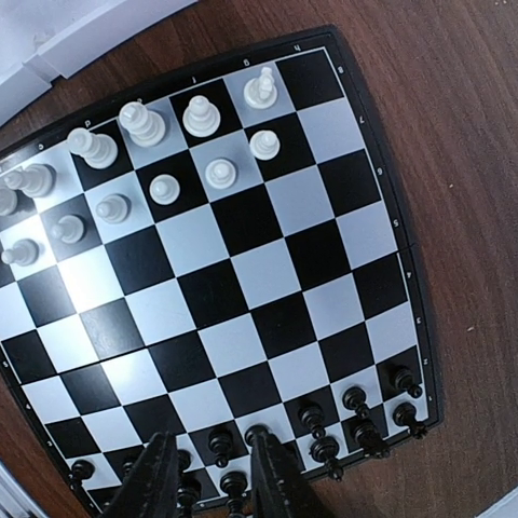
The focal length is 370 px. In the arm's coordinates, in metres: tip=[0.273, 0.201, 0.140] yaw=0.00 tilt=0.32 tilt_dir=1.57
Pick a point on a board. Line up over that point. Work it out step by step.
Board: pixel (230, 308)
Going straight down, the gripper lands at: (213, 333)
Error right in the image ≈ 0.010 m
Error up in the image ≈ 0.015 m
Image right, in the arm's axes = (cos(yaw), sin(yaw)) = (cos(0.00), sin(0.00)) = (1.000, 0.000)
Image up, in the arm's axes = (-sin(yaw), cos(yaw)) = (0.000, 1.000)
Move = error right × image right + error up × image up = 0.010 × (1.000, 0.000) + 0.015 × (0.000, 1.000) = (0.010, 0.015) m
Goal = tip + move = (0.273, 0.201) + (0.010, 0.015) = (0.283, 0.216) m
Length of the move = √(0.010² + 0.015²) = 0.018 m
Already lined up (within 0.02 m)? 0.018 < 0.02, so yes
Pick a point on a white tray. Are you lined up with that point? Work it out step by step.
White tray: pixel (31, 42)
Going straight down, the gripper lands at: (213, 333)
Error right in the image ≈ -0.116 m
Error up in the image ≈ 0.187 m
Image right, in the arm's axes = (cos(yaw), sin(yaw)) = (cos(0.00), sin(0.00)) = (1.000, 0.000)
Image up, in the arm's axes = (-sin(yaw), cos(yaw)) = (0.000, 1.000)
Move = error right × image right + error up × image up = -0.116 × (1.000, 0.000) + 0.187 × (0.000, 1.000) = (-0.116, 0.187) m
Goal = tip + move = (0.273, 0.201) + (-0.116, 0.187) = (0.157, 0.388) m
Length of the move = √((-0.116)² + 0.187²) = 0.220 m
Lined up (within 0.02 m)? 0.220 ≥ 0.02, so no
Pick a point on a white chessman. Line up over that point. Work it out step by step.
White chessman: pixel (146, 128)
Going straight down, the gripper lands at: (213, 333)
Error right in the image ≈ -0.030 m
Error up in the image ≈ 0.108 m
Image right, in the arm's axes = (cos(yaw), sin(yaw)) = (cos(0.00), sin(0.00)) = (1.000, 0.000)
Image up, in the arm's axes = (-sin(yaw), cos(yaw)) = (0.000, 1.000)
Move = error right × image right + error up × image up = -0.030 × (1.000, 0.000) + 0.108 × (0.000, 1.000) = (-0.030, 0.108) m
Goal = tip + move = (0.273, 0.201) + (-0.030, 0.108) = (0.243, 0.309) m
Length of the move = √((-0.030)² + 0.108²) = 0.112 m
Already lined up (within 0.02 m)? 0.112 ≥ 0.02, so no
